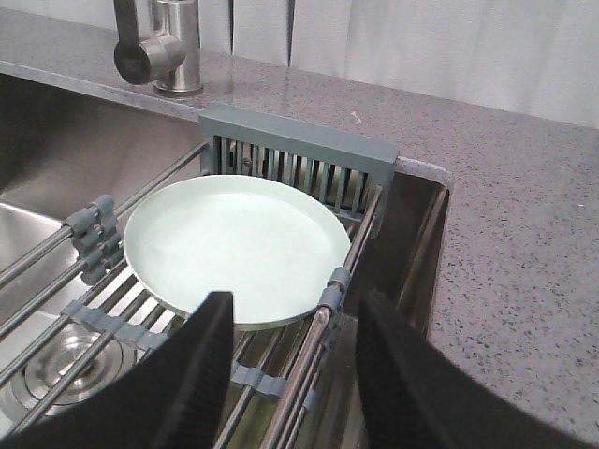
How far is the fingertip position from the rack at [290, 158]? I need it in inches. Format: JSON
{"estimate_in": 13.1}
